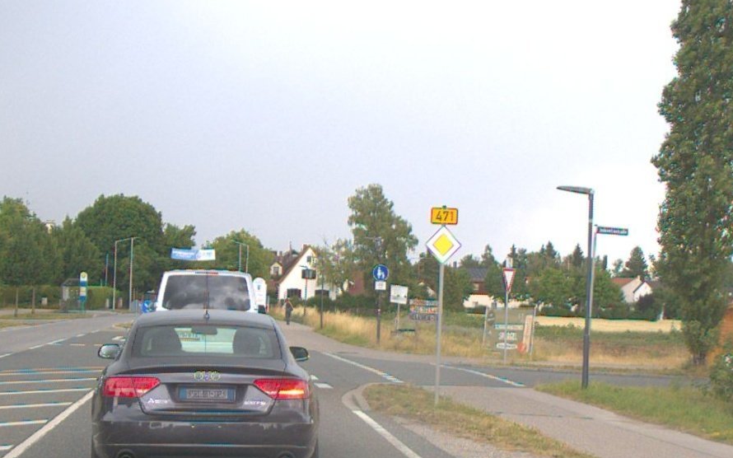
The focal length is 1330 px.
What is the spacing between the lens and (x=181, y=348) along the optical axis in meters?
9.96

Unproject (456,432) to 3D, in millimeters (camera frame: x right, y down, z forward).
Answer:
(1095, 2368, 16338)

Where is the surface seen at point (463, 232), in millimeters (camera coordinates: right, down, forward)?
(1463, 62, 20492)

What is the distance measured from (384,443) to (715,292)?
92.8 feet

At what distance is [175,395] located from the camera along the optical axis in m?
9.24

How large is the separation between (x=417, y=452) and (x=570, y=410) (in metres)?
10.1

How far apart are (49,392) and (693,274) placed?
80.8 feet

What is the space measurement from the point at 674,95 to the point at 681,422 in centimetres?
2236

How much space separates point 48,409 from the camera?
58.4 ft

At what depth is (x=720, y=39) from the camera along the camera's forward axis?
138 ft

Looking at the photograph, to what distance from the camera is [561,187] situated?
27436mm

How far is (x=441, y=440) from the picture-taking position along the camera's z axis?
15.4 meters

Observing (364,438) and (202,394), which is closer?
(202,394)

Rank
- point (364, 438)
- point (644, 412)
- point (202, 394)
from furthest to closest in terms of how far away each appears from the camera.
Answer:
point (644, 412), point (364, 438), point (202, 394)

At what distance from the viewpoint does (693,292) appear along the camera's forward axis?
41028 millimetres

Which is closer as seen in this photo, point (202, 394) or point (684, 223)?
point (202, 394)

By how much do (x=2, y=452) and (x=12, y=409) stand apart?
213 inches

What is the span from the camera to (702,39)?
40940 mm

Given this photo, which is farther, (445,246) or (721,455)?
(445,246)

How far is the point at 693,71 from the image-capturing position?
41.0m

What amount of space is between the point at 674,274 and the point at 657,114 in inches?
186

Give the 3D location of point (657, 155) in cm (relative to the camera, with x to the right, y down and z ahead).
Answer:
(890, -212, 4203)

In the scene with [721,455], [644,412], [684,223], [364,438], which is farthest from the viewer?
[684,223]
